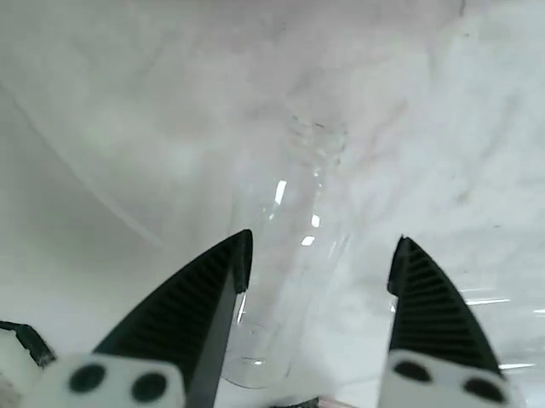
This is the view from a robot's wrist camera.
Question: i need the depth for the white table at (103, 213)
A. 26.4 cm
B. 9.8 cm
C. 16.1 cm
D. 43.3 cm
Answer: C.

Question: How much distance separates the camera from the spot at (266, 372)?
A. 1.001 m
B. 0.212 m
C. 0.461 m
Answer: B.

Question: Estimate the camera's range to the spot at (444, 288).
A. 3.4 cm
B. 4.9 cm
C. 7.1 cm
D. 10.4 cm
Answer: D.

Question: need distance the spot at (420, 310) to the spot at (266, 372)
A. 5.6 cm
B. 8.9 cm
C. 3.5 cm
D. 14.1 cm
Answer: D.

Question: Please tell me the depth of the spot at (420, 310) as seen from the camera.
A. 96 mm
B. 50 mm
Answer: A.

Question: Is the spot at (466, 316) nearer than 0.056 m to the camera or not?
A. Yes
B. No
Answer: B.

